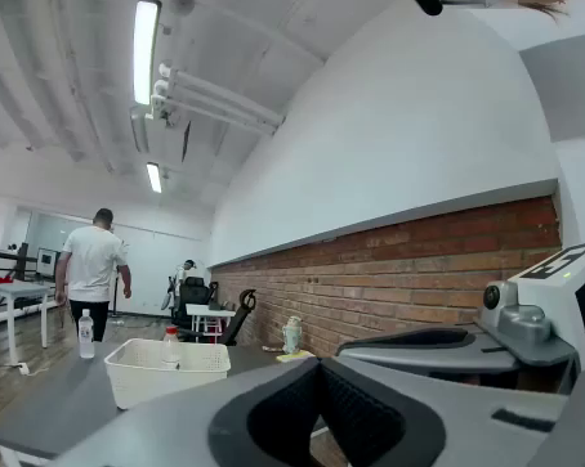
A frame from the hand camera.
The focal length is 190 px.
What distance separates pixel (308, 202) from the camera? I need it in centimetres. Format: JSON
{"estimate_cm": 114.5}

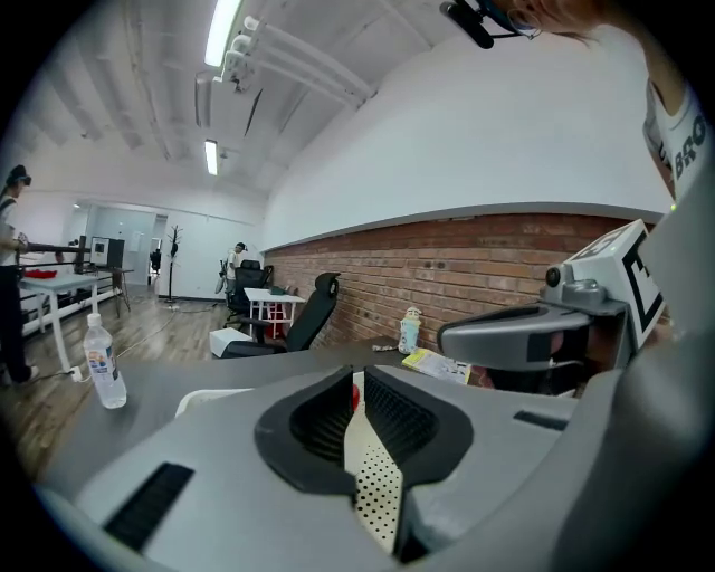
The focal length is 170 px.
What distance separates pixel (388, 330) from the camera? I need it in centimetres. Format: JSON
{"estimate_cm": 99.5}

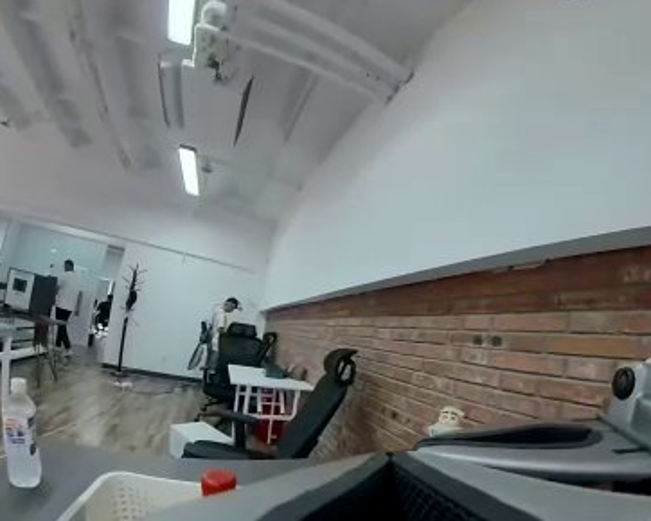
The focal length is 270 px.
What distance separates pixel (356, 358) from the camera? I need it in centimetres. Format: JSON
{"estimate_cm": 145.7}

